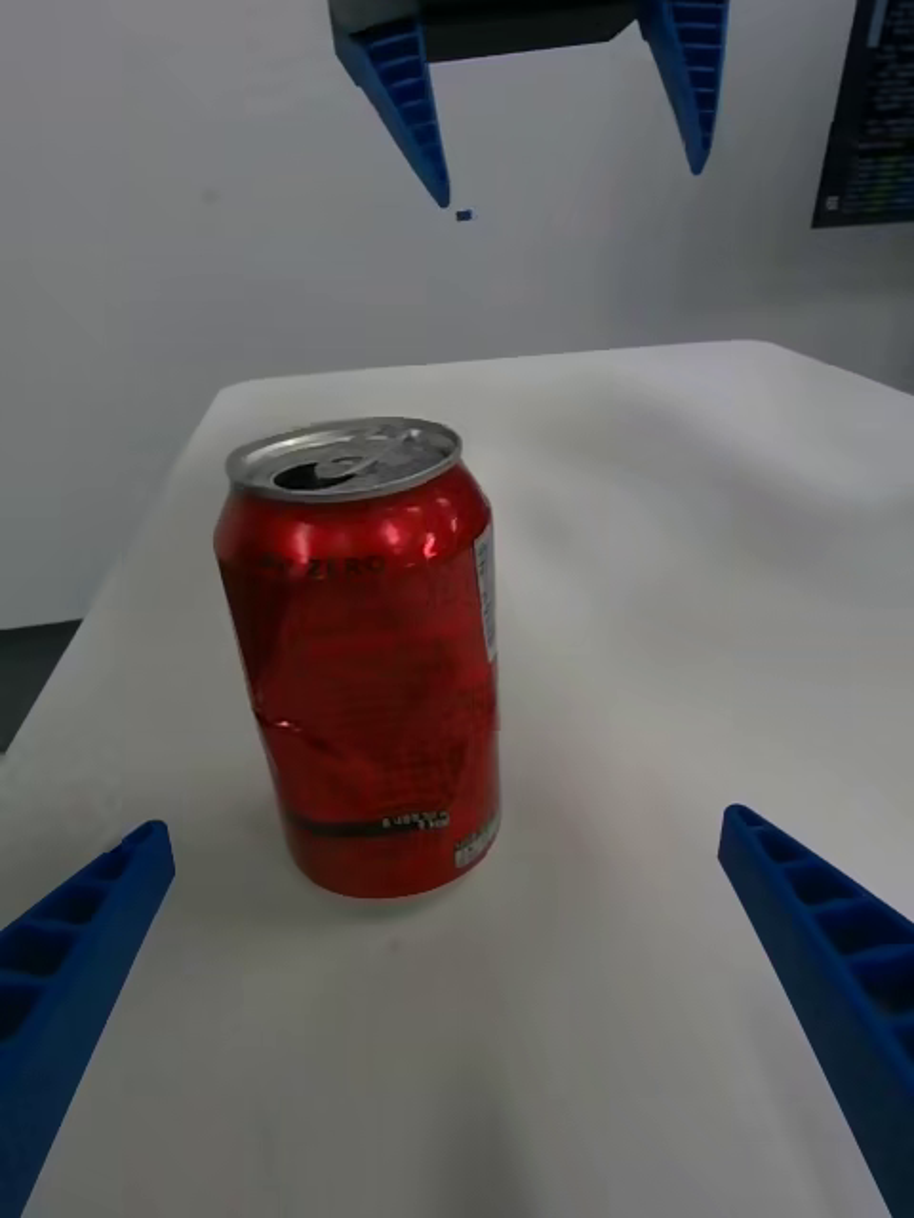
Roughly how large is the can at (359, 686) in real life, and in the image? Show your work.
True size ≈ 12.5 cm
Edges: (349, 421), (368, 895)
Apparent size = sqrt((368 - 349)^2 + (895 - 421)^2) = 474 px
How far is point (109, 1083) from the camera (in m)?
0.163
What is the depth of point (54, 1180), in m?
0.147
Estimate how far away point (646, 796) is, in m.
0.242
